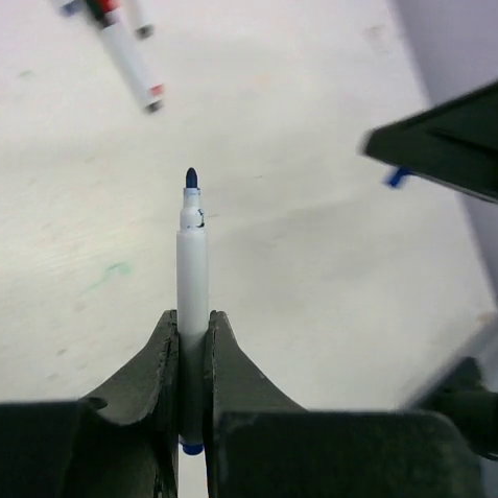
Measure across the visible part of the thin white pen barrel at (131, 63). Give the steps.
True span ~ 7.0 cm
Endpoints: (111, 25), (152, 102)
Span in the image = sqrt((152 - 111)**2 + (102 - 25)**2) = 87 px
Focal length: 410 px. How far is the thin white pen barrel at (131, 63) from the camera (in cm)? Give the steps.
Depth = focal length * true span / span in the image = 410 * 7.0 / 87 = 33.0 cm
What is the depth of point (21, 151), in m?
0.271
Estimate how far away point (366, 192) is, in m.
0.501
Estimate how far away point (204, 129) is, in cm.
37.0
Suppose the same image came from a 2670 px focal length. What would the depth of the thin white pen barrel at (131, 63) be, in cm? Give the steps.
Depth = focal length * true span / span in the image = 2670 * 7.0 / 87 = 214.8 cm
